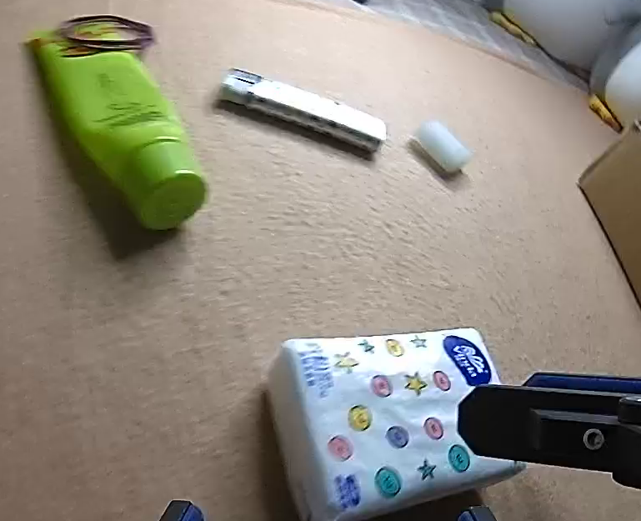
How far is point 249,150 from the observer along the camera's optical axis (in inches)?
8.88

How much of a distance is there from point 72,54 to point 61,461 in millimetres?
186

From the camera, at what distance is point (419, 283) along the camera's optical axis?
0.703 feet

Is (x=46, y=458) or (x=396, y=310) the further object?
(x=396, y=310)

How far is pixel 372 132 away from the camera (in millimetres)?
248

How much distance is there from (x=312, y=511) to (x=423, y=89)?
0.895ft

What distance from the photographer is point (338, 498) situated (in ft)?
0.40

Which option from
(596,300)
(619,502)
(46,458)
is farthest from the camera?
(596,300)

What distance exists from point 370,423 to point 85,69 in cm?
19.5

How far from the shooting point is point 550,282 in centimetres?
25.2

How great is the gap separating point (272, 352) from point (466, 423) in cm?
7.0

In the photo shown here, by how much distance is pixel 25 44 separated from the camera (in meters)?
0.23

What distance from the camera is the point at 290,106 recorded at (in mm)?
239

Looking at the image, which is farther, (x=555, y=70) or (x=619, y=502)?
(x=555, y=70)

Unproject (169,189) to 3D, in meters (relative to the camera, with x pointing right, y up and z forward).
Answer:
(-0.051, 0.025, 0.169)

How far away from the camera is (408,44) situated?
35.5 centimetres

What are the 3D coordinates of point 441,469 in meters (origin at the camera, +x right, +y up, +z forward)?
(0.035, -0.058, 0.134)

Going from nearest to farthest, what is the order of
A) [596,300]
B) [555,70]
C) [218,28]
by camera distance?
[596,300] → [218,28] → [555,70]

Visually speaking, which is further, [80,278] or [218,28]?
[218,28]

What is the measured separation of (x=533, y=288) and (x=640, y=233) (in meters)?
0.11

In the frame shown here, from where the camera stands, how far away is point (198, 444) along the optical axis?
0.469ft

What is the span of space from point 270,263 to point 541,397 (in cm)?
11.0

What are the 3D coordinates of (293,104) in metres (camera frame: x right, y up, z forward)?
(-0.013, 0.076, 0.239)
